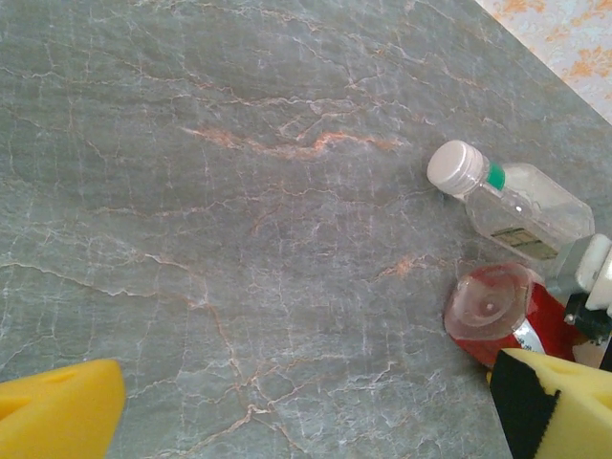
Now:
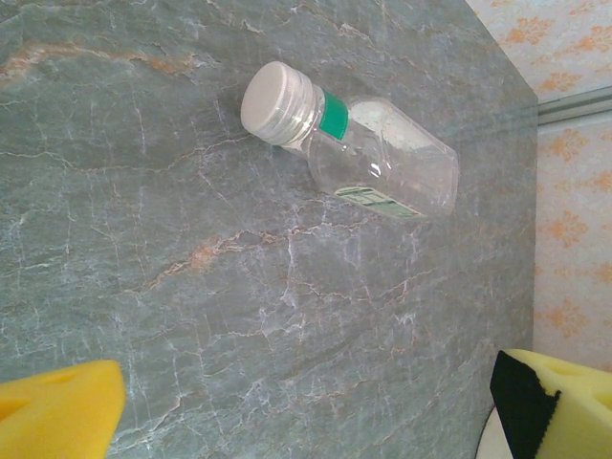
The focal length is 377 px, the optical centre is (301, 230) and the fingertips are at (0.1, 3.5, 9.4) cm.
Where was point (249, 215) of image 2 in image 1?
[430, 244]
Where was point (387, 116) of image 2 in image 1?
[534, 177]
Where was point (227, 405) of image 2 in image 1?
[418, 382]
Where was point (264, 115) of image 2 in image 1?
[448, 173]
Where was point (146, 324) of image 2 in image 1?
[372, 305]
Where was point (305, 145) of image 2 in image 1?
[472, 196]
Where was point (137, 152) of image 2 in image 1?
[369, 194]
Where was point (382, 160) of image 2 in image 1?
[532, 208]
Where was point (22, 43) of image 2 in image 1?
[322, 133]
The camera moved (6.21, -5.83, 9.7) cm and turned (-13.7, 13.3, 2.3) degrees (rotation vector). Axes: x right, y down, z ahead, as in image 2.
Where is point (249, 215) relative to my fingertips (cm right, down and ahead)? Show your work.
Same point in image 1: (430, 244)
Lens distortion: small
Without the rotation = (430, 244) rotated by (13.7, -13.3, -2.3) degrees = (338, 151)
Disparity in x = 338 − 249 = 89 px
Pixels from centre = 338 − 301 = 37 px
Depth = (focal length × move right − pixels from centre × move ahead) ÷ disparity = (377 × 6.21 − 37 × 9.7) ÷ 89 = (2341.17 − 358.9) ÷ 89 = 1982.27 ÷ 89 = 22.3 cm
Right of the camera = (x − centre x) × depth ÷ focal length = (249 − 301) × 22.3 ÷ 377 = -3.1 cm
Down from the camera = (y − centre y) × depth ÷ focal length = (215 − 230) × 22.3 ÷ 377 = -0.9 cm
Offset = (right, down, depth) − fingertips = (-3.1, -0.9, 22.3) − (0.1, 3.5, 9.4) = (-3.2, -4.4, 12.9) cm
Would the fingertips close on that exact spot? no
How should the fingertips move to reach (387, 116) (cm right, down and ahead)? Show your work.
Same point in image 1: (534, 177)
Lens distortion: small
Without the rotation = (534, 177) rotated by (13.7, -13.3, -2.3) degrees = (433, 83)
Disparity in x = 433 − 387 = 46 px
Pixels from centre = 433 − 301 = 132 px
Depth = (focal length × move right − pixels from centre × move ahead) ÷ disparity = (377 × 6.21 − 132 × 9.7) ÷ 46 = (2341.17 − 1280.4) ÷ 46 = 1060.77 ÷ 46 = 23.1 cm
Right of the camera = (x − centre x) × depth ÷ focal length = (387 − 301) × 23.1 ÷ 377 = 5.3 cm
Down from the camera = (y − centre y) × depth ÷ focal length = (116 − 230) × 23.1 ÷ 377 = -7.0 cm
Offset = (right, down, depth) − fingertips = (5.3, -7.0, 23.1) − (0.1, 3.5, 9.4) = (5.2, -10.5, 13.7) cm
Would the fingertips close on that exact spot? no
